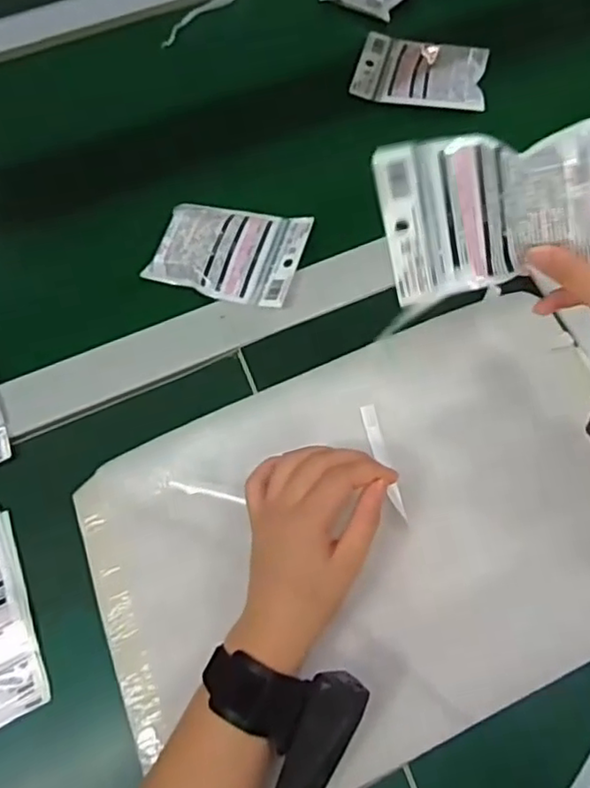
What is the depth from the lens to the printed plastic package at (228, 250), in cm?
57.4
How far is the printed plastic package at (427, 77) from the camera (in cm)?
67.3
